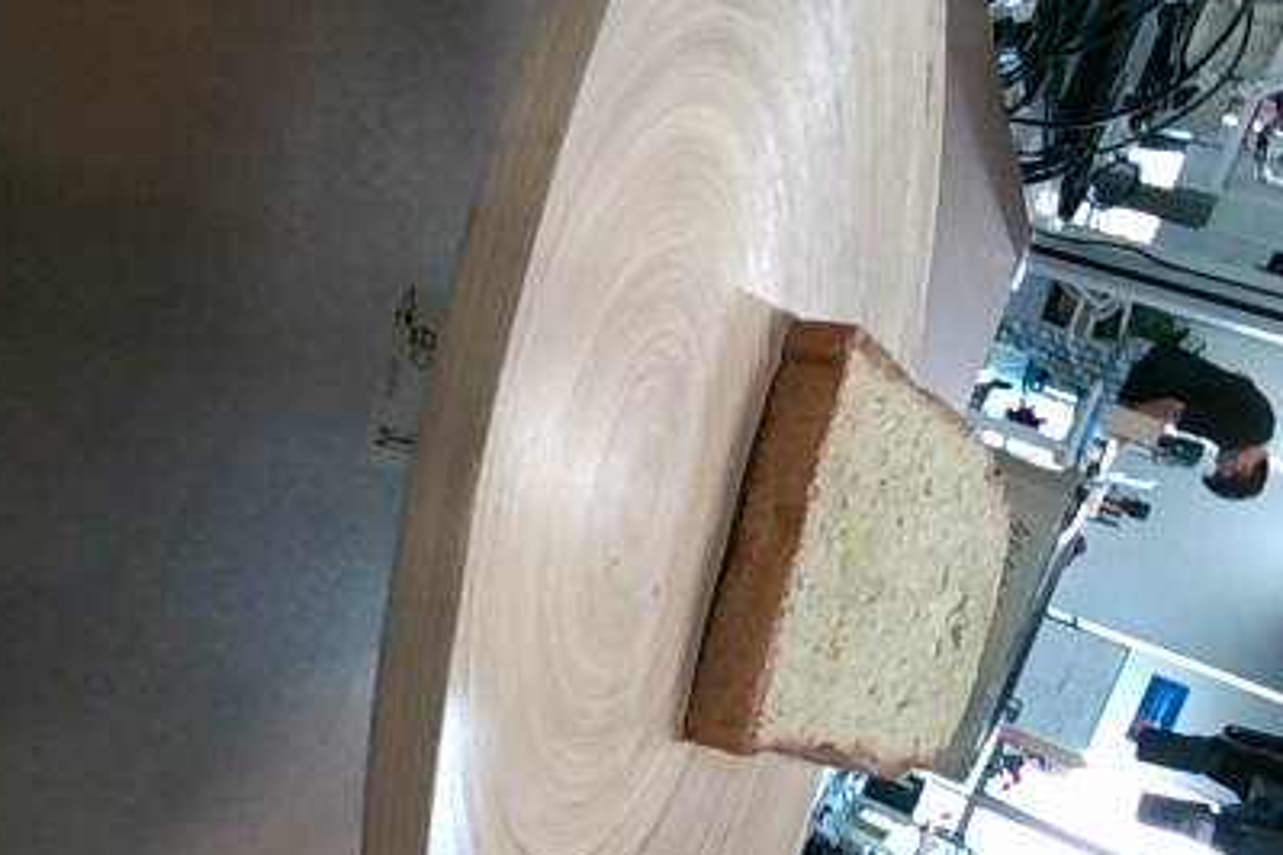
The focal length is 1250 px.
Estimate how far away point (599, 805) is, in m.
0.26
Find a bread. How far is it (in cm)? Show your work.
Pixel: (873, 522)
Edges: (814, 756), (911, 379)
Apparent size = sqrt((911 - 814)^2 + (756 - 379)^2) = 389 px
Actual size: about 9.7 cm
Distance from the camera = focal length * actual size / apparent size = 1250 * 9.7 / 389 = 31.2 cm
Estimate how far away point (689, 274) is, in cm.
24.2
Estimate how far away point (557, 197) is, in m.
0.14
